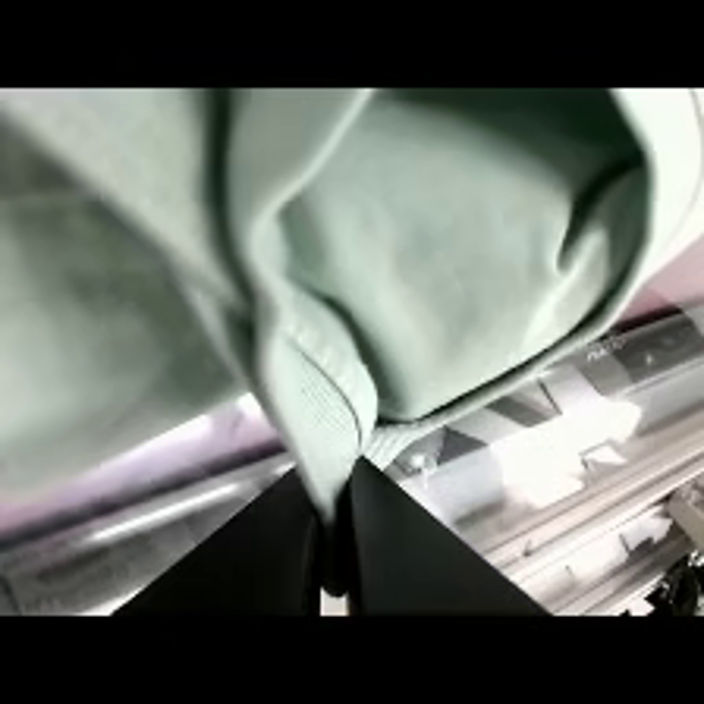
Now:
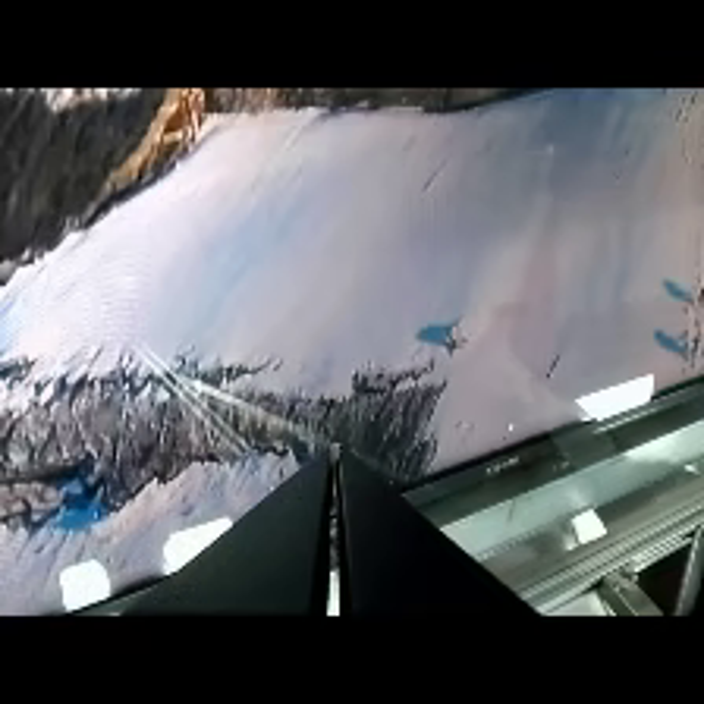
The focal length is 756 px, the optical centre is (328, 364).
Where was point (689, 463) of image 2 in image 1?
out of view
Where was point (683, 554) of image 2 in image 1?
out of view
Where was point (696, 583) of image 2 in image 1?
out of view
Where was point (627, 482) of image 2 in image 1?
out of view
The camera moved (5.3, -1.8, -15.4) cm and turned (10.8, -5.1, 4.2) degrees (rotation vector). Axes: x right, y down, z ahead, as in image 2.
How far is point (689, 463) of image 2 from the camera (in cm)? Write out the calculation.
In image 1: out of view, so can't triangulate
Depth ≈ 62.6 cm
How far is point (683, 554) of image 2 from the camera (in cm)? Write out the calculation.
In image 1: out of view, so can't triangulate
Depth ≈ 65.3 cm
